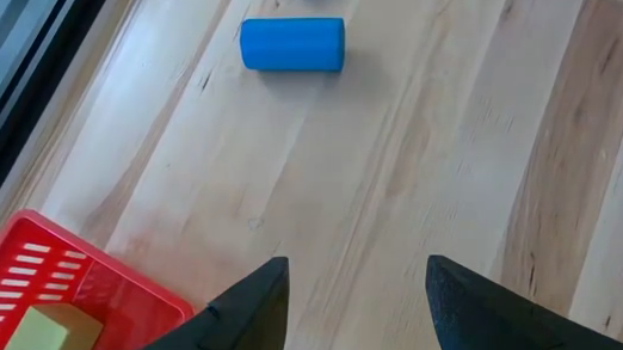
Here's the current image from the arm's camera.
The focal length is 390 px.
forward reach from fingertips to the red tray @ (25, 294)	8.9 cm.
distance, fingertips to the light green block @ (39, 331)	19.8 cm.
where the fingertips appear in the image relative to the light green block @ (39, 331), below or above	Above.
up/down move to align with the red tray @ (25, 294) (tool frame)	Down: 6.4 cm.
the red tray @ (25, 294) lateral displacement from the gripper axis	Left: 18.0 cm.
